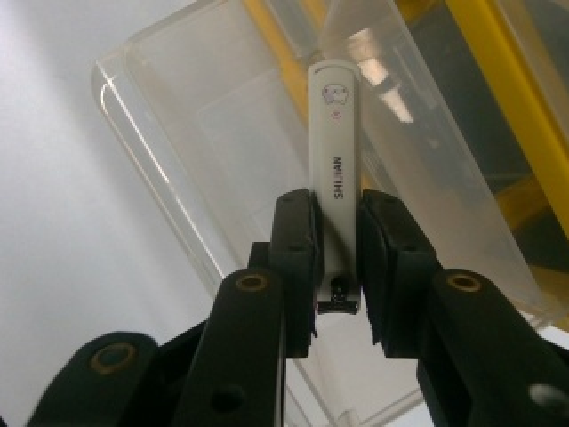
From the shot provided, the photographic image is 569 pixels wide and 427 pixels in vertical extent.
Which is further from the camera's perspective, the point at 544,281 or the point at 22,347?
the point at 22,347

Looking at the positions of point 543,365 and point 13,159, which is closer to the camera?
point 543,365

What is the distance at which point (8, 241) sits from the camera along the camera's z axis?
28.7 cm

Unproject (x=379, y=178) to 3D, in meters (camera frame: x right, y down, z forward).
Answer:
(0.049, -0.018, 0.195)

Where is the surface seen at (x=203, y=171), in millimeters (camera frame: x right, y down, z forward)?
(-60, -31, 293)

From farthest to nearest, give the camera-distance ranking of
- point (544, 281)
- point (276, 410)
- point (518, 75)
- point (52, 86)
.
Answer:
point (52, 86) > point (544, 281) > point (518, 75) > point (276, 410)

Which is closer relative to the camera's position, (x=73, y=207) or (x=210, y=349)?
(x=210, y=349)

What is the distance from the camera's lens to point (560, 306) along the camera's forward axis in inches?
3.96

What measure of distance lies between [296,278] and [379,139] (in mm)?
120

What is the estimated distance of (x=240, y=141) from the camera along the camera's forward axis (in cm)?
29.3

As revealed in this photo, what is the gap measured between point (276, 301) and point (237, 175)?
233 mm

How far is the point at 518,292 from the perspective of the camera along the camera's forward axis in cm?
11.5

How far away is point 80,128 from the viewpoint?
0.940 feet

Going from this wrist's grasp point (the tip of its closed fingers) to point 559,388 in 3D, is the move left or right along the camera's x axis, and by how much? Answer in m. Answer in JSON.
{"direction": "right", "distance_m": 0.020}

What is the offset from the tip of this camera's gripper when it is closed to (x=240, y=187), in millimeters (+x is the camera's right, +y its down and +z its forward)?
(-47, -26, 183)

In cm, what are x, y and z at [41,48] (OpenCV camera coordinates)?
(-17.2, -11.7, 28.2)

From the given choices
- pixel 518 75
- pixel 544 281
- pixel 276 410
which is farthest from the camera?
pixel 544 281

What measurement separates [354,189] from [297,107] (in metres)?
0.203

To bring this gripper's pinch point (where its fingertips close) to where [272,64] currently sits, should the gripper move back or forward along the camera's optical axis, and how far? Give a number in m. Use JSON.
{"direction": "forward", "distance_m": 0.177}

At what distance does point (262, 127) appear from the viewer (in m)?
0.293

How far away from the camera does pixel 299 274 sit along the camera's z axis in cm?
7.9

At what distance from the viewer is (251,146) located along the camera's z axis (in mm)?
294

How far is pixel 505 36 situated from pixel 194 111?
0.238m

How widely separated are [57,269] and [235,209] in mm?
137

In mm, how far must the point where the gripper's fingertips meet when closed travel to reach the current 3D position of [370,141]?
91

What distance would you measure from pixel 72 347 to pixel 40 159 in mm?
140

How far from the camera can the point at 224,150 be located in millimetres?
293
